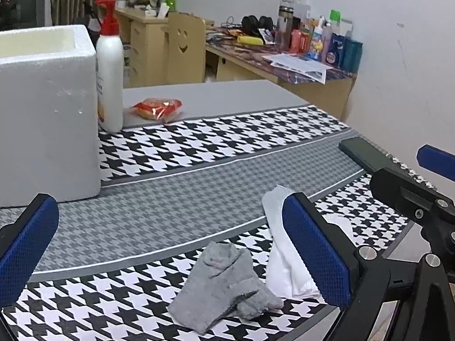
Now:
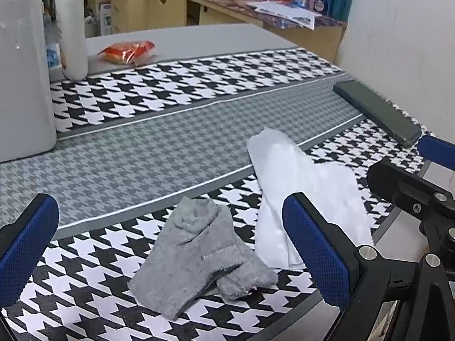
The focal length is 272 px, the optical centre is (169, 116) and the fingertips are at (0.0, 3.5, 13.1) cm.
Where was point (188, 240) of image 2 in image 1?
[216, 274]
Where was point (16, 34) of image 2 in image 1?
[80, 101]
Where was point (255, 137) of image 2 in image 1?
[268, 193]
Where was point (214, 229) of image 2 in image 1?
[238, 265]
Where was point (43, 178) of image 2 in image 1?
[90, 220]
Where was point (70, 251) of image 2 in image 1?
[118, 282]
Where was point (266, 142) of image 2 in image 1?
[278, 197]
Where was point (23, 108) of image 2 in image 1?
[78, 161]
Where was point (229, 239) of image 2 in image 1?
[249, 272]
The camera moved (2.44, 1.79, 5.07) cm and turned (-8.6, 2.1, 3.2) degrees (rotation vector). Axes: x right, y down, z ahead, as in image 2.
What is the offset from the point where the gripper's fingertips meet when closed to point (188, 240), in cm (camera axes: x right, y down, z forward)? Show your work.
In image 1: (216, 274)
Lens distortion: too large to triangulate
Depth ≈ 15.3 cm
Right of the camera ≈ 1.2 cm
Down from the camera ≈ 7.6 cm
Offset = (right, down, depth) - fingertips = (1.2, 7.6, 15.3) - (0.0, 3.5, 13.1) = (1.2, 4.1, 2.2) cm
Between the fingers? no
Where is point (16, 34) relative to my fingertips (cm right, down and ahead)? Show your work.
In image 1: (80, 101)
Lens distortion: too large to triangulate
Depth ≈ 16.9 cm
Right of the camera ≈ -11.2 cm
Down from the camera ≈ -6.0 cm
Offset = (right, down, depth) - fingertips = (-11.2, -6.0, 16.9) - (0.0, 3.5, 13.1) = (-11.2, -9.5, 3.8) cm
Between the fingers? no
